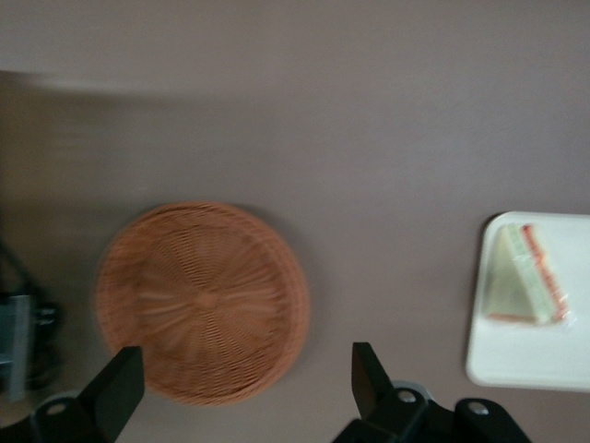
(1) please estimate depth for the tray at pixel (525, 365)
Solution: 544 mm
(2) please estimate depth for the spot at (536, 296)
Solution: 531 mm
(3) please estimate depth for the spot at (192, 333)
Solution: 543 mm
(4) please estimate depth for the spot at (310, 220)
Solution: 524 mm
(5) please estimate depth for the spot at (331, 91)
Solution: 501 mm
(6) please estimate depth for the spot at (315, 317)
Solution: 543 mm
